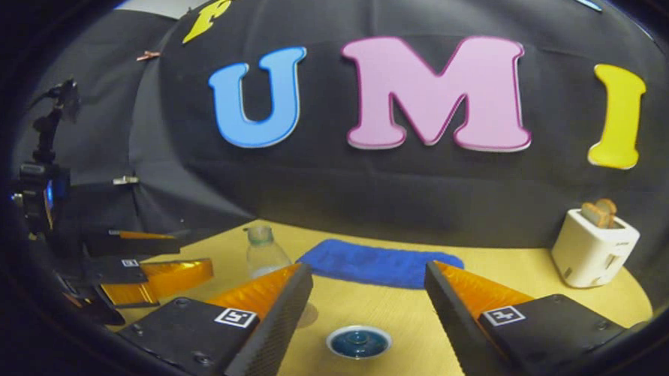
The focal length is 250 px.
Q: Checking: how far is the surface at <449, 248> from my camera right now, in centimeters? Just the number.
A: 55.4
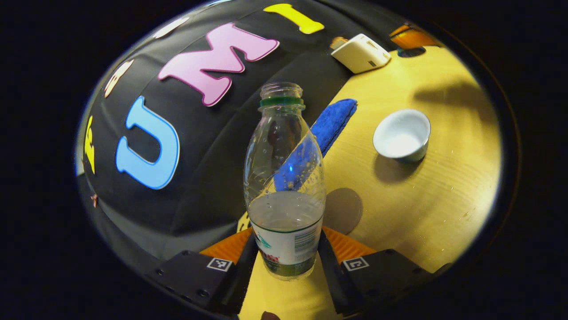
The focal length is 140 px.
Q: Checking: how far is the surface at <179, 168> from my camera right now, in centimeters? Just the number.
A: 36.9
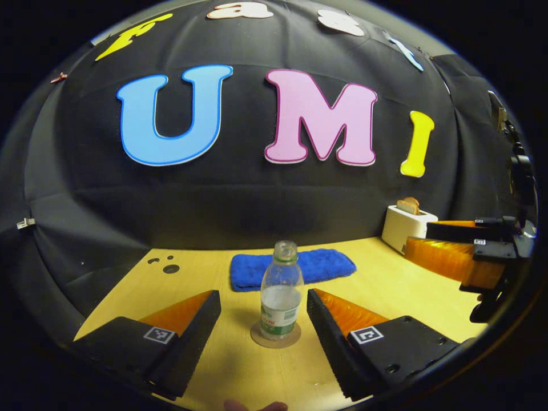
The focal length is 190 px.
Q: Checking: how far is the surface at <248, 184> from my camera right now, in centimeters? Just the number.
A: 46.0
